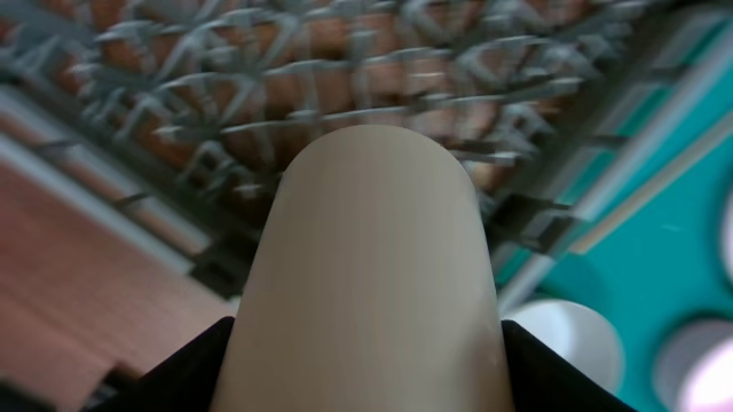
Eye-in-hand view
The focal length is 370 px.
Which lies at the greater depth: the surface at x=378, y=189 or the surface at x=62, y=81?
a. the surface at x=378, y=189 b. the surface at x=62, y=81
b
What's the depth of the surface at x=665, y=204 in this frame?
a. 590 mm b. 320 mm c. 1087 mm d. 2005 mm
b
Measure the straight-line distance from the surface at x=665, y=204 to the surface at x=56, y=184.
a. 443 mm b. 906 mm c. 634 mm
a
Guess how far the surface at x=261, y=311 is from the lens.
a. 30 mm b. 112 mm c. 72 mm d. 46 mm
c
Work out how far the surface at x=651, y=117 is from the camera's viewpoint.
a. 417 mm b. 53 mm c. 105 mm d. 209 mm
d
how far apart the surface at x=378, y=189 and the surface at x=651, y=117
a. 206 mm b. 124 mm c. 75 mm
a
